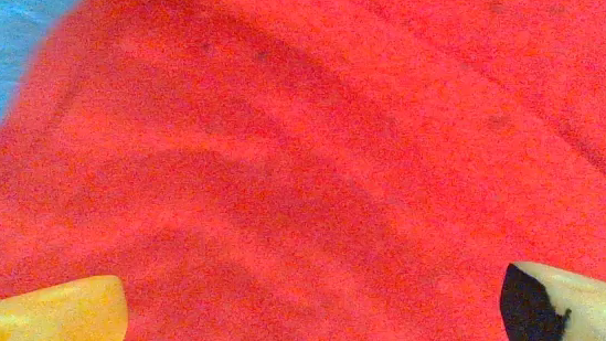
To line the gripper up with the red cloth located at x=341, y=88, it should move 1 cm right and 2 cm up.
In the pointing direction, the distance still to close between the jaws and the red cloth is 7 cm.
